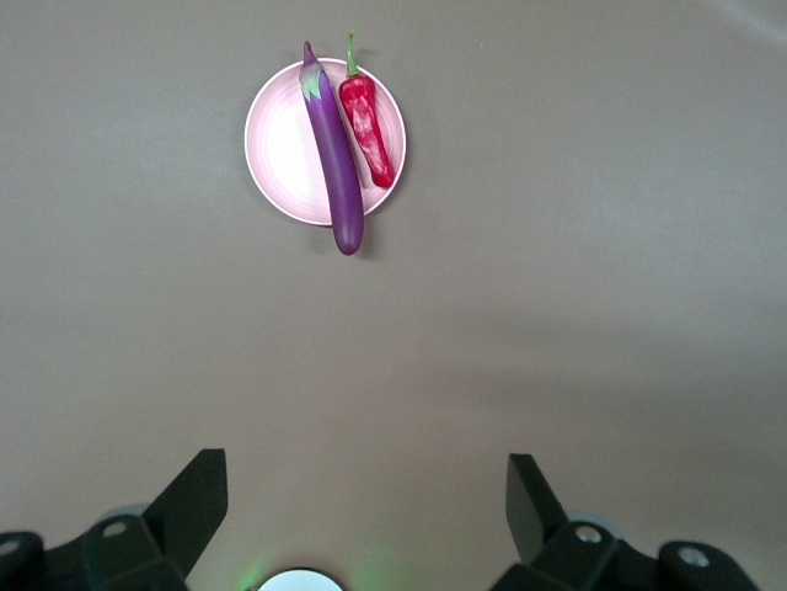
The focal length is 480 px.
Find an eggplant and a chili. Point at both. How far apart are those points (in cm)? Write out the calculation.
Eggplant: at (335, 147), depth ≈ 55.3 cm
Chili: at (368, 124), depth ≈ 56.3 cm
Gap in the image plane ≈ 4.8 cm
Depth gap = 56.3 - 55.3 = 1.0 cm
Total distance = √(gap in the image plane² + depth gap²) = √(4.8² + 1.0²) = 4.9 cm
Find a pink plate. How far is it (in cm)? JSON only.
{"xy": [277, 143], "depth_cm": 60.1}
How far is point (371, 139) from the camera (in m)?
0.568
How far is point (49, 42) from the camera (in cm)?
58.2
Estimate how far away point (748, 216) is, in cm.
63.6
